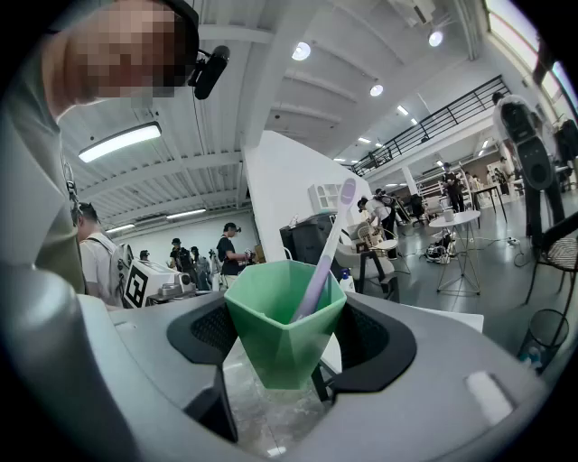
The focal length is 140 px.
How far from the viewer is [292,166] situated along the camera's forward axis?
118.27 inches

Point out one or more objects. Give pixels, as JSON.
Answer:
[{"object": "green faceted cup", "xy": [282, 336]}, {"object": "pale lilac toothbrush", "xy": [325, 248]}]

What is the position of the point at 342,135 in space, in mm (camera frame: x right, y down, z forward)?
(2527, -4386, 5598)

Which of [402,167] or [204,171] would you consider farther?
[402,167]

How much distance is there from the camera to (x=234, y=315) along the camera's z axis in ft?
0.224

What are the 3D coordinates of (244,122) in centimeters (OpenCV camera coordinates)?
(-60.6, -139.4, 150.2)

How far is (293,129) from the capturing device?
5.242 metres

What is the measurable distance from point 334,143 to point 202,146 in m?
6.327

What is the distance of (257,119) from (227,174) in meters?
1.784

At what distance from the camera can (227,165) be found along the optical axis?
98.20 inches

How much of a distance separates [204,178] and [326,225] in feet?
9.169

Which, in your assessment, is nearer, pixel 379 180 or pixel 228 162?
pixel 228 162

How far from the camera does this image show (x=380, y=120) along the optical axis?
4.367 meters

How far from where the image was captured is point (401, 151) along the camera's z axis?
4.151m

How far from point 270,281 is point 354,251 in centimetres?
143.3

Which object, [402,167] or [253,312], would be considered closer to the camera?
[253,312]

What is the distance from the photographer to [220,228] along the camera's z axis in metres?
4.396

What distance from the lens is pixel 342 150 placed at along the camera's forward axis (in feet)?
19.862
